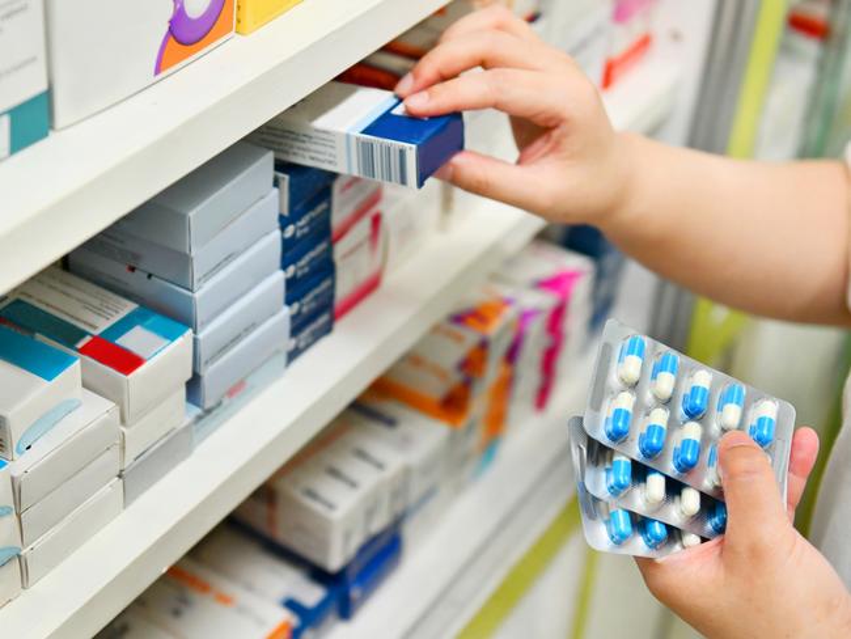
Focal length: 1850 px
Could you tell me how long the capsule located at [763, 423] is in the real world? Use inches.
0.7

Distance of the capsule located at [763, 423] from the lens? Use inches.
27.8

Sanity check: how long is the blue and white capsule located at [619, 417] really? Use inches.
0.8

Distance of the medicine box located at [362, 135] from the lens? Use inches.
29.4

